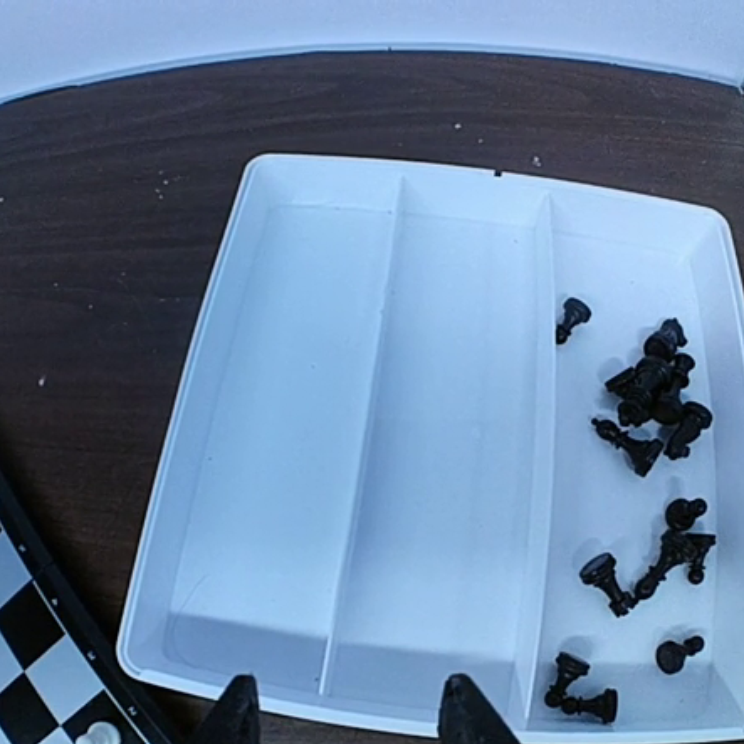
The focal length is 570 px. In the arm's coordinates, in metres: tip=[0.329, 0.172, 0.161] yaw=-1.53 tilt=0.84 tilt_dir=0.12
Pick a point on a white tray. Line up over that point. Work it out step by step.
White tray: at (390, 487)
Where the gripper would land: (381, 667)
Offset right in the picture ≈ 0.006 m
Offset up in the picture ≈ 0.081 m
Picture right, in the arm's axes = (cos(yaw), sin(yaw)) = (cos(-1.53), sin(-1.53)) = (0.041, -0.999)
Picture up, in the arm's axes = (-sin(yaw), cos(yaw)) = (0.999, 0.041)
Move = offset right × picture right + offset up × picture up = 0.006 × (0.041, -0.999) + 0.081 × (0.999, 0.041) = (0.081, -0.003) m
Target = tip + move = (0.329, 0.172) + (0.081, -0.003) = (0.410, 0.169) m
Distance to move = √(0.081² + (-0.003)²) = 0.081 m
Already lined up (within 0.02 m)? 0.081 ≥ 0.02, so no
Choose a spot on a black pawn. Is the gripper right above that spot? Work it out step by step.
Black pawn: at (674, 654)
Where the gripper would land: (381, 667)
Offset right in the picture ≈ 0.131 m
Offset up in the picture ≈ -0.008 m (measured in the arm's xy plane; from this camera angle, the point appears above the landing spot)
Picture right, in the arm's axes = (cos(yaw), sin(yaw)) = (cos(-1.53), sin(-1.53)) = (0.041, -0.999)
Picture up, in the arm's axes = (-sin(yaw), cos(yaw)) = (0.999, 0.041)
Move = offset right × picture right + offset up × picture up = 0.131 × (0.041, -0.999) + (-0.008) × (0.999, 0.041) = (-0.003, -0.131) m
Target = tip + move = (0.329, 0.172) + (-0.003, -0.131) = (0.326, 0.041) m
Distance to move = √((-0.003)² + (-0.131)²) = 0.131 m
Lined up (within 0.02 m)? 0.131 ≥ 0.02, so no
